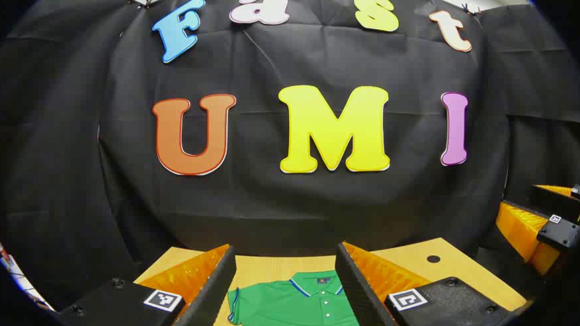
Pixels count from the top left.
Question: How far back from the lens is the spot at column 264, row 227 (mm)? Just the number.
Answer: 591

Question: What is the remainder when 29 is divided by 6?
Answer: 5

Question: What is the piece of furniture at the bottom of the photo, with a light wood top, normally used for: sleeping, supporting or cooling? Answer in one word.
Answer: Supporting

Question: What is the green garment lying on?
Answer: A wooden table

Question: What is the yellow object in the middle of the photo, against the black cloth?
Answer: It is a large yellow letter M.

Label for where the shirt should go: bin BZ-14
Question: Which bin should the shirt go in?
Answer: Bin BZ-14

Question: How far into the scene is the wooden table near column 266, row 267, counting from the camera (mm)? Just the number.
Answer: 532

